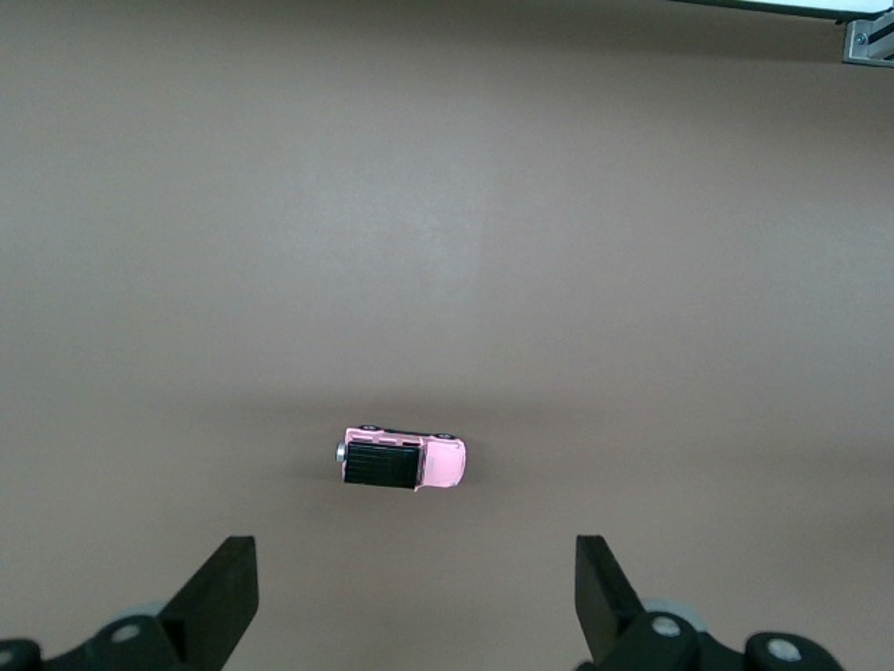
Q1. Is the pink jeep toy @ (386, 457) still farther away than 0.47 metres along the line the tool tip is pointing? Reply YES or NO.
A1. NO

Q2. The pink jeep toy @ (386, 457) - right of the hand or not? Reply YES or NO.
A2. NO

